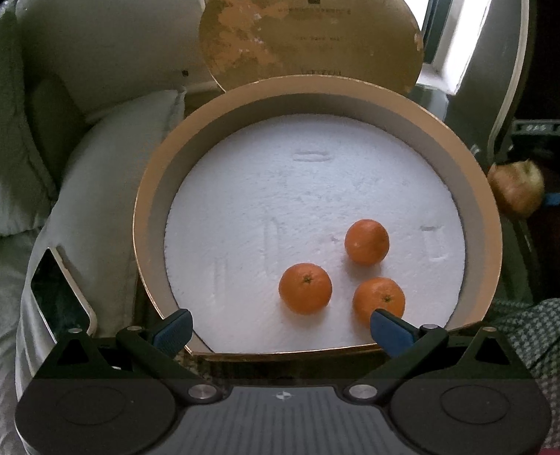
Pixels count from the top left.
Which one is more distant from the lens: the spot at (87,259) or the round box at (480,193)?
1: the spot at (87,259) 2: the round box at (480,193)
1: the spot at (87,259)

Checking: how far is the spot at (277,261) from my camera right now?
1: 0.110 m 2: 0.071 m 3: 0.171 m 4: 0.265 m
4: 0.265 m

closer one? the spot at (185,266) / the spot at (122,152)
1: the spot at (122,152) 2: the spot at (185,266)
2: the spot at (185,266)

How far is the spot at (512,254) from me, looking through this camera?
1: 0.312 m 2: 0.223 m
1: 0.312 m

